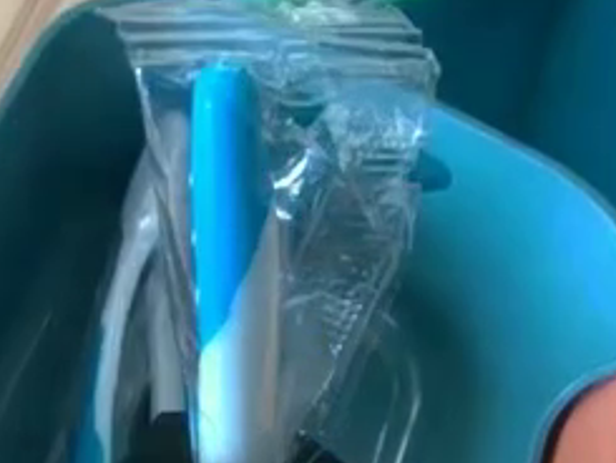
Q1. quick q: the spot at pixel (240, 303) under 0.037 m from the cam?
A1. no

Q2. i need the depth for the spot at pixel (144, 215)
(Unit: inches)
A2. approximately 7.2 in

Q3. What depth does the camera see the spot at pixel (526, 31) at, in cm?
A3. approximately 31.1 cm

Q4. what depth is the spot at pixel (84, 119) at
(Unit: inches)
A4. approximately 7.2 in

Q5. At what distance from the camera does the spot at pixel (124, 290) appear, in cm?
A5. approximately 17.9 cm

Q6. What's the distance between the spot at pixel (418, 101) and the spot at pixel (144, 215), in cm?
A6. approximately 6.3 cm

